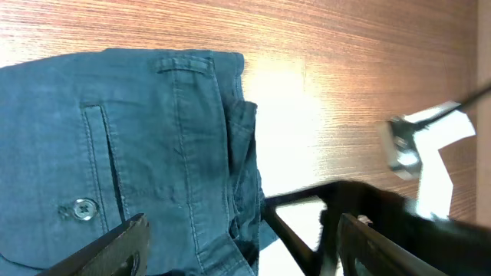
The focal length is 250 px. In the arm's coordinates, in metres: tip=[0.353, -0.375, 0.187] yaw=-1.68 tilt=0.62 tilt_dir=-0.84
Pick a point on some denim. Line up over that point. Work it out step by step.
Denim: pixel (128, 121)
Spot straight below the gripper: (175, 174)
Offset right in the image ~ -0.039 m
Offset up in the image ~ 0.046 m
Image right, in the arm's axes = (cos(yaw), sin(yaw)) = (cos(-1.68), sin(-1.68)) = (-0.109, -0.994)
Image up, in the arm's axes = (-sin(yaw), cos(yaw)) = (0.994, -0.109)
Move = offset right * image right + offset up * image up = -0.039 * (-0.109, -0.994) + 0.046 * (0.994, -0.109) = (0.050, 0.034) m
Goal = tip + move = (0.353, -0.375) + (0.050, 0.034) = (0.403, -0.341) m
Distance to move = sqrt(0.050**2 + 0.034**2) = 0.060 m
Already lined up (within 0.02 m)? 0.060 >= 0.02, so no
